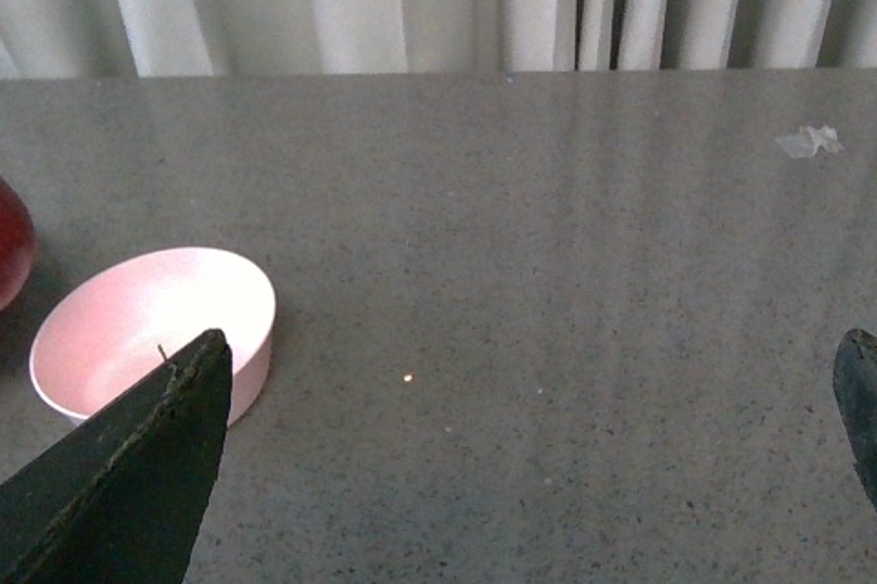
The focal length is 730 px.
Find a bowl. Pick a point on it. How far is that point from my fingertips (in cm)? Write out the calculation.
Where the fingertips would meet: pixel (530, 350), depth: about 10.0 cm
Bowl: pixel (140, 310), depth: about 41.1 cm
Forward = object depth - fingertip depth = 41.1 - 10.0 = 31.1 cm
Right of the fingertips: about -19.6 cm
Down from the fingertips: about 4.8 cm
Total distance = sqrt(forward^2 + right^2 + down^2) = sqrt(31.1^2 + (-19.6)^2 + 4.8^2) = 37.1 cm
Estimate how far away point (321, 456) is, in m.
0.353
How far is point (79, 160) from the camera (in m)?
0.592
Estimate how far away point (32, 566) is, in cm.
6.1
